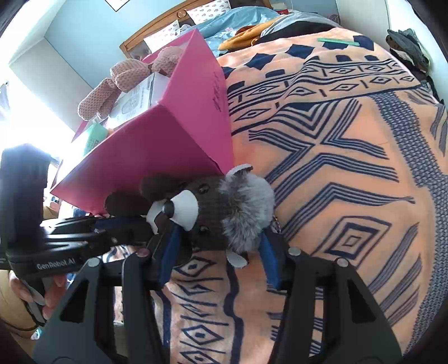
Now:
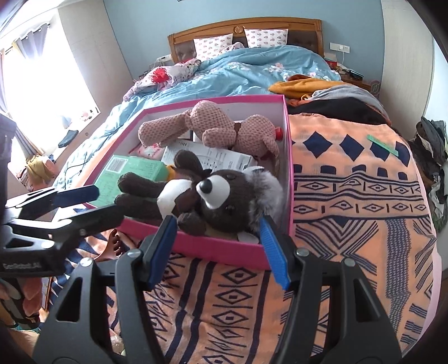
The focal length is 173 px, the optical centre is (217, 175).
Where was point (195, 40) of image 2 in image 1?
[145, 39]
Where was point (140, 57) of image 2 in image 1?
[102, 75]
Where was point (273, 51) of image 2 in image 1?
[219, 19]
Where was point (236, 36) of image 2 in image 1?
[181, 21]
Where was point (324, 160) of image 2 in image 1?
[269, 68]
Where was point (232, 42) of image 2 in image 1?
[179, 27]
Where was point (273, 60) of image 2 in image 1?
[222, 27]
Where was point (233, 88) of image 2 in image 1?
hidden
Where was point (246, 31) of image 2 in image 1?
[189, 12]
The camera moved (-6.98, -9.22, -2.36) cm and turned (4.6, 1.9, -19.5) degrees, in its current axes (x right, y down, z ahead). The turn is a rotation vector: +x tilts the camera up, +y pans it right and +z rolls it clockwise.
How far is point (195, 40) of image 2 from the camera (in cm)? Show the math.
Match in image 1: (145, 39)
Lens distortion: too large to triangulate
Depth ≈ 149.5 cm
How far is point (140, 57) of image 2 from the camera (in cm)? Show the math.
Match in image 1: (102, 75)
Lens distortion: too large to triangulate
Depth ≈ 195.4 cm
